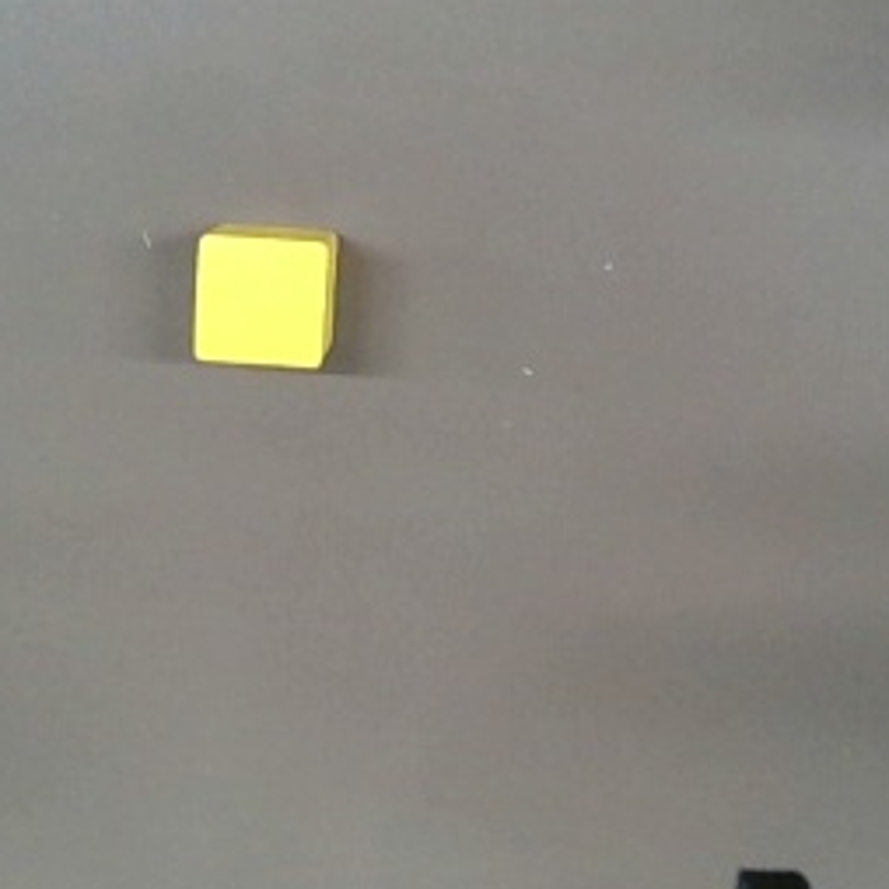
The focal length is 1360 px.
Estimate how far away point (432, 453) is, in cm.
58.4
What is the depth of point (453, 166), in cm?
55.6
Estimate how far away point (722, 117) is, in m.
0.55
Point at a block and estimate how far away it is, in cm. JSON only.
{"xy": [264, 274], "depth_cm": 51.6}
